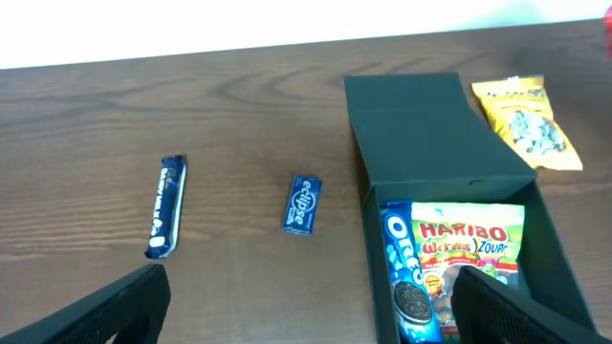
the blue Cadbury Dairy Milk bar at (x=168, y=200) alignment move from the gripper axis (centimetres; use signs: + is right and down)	-18.7, 14.4
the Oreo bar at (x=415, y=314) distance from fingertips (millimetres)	280
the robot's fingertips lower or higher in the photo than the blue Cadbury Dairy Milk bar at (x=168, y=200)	lower
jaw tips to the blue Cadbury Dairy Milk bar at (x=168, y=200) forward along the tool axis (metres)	0.285
